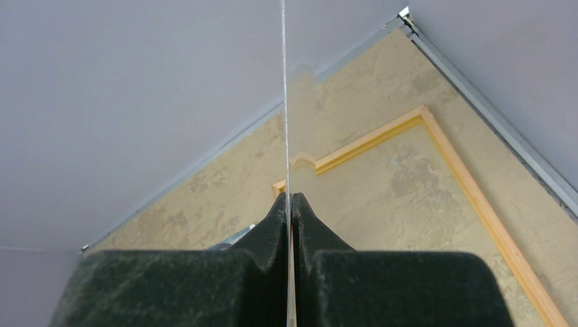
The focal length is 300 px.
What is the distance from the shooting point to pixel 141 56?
0.52 meters

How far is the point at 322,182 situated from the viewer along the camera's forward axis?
1.947 ft

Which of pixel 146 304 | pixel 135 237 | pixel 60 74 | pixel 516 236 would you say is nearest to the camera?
pixel 146 304

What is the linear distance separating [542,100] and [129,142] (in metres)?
0.75

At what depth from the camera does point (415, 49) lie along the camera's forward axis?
579 mm

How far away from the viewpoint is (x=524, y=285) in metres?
0.40

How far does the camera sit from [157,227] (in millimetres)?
794

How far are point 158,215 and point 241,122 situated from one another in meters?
0.35

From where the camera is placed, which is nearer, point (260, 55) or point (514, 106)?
point (514, 106)

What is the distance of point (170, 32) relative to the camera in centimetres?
50.2

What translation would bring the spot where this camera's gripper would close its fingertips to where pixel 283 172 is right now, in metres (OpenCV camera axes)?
(-0.021, -0.007, 0.496)

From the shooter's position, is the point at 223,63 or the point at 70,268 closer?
the point at 223,63

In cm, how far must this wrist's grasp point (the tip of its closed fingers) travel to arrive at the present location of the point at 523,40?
36.3

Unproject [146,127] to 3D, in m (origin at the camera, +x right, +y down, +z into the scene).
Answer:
(-0.324, -0.091, 0.646)

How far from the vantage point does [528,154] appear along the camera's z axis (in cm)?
44.1

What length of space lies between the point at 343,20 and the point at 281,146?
289mm

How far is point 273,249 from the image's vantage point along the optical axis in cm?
7.9

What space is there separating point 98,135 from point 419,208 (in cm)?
65.4

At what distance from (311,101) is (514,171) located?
1.324 feet

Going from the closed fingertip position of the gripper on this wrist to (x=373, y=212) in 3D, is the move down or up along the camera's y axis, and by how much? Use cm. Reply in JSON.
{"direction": "down", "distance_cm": 6.3}

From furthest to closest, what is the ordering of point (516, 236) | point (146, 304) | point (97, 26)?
point (97, 26) > point (516, 236) > point (146, 304)

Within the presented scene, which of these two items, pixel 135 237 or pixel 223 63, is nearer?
pixel 223 63

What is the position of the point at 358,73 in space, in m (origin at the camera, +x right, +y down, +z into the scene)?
(0.135, -0.202, 0.628)

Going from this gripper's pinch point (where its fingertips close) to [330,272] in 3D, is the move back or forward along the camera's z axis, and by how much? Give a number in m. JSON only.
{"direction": "back", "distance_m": 0.117}

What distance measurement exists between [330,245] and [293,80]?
2.081ft

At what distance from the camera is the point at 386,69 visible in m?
0.60

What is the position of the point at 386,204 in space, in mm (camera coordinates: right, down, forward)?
(162, 63, 520)
